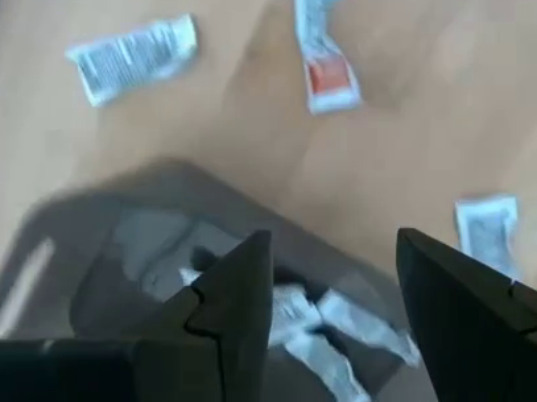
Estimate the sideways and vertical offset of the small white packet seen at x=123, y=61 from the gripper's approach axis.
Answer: Left 8.7 cm, up 3.5 cm.
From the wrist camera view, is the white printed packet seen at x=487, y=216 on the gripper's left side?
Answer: No.
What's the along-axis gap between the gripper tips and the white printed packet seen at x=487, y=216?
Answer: About 9.6 cm.
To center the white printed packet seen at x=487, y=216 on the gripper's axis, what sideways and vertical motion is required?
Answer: Right 8.7 cm, down 4.0 cm.
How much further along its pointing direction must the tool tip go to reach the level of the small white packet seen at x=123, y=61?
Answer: About 10.1 cm.
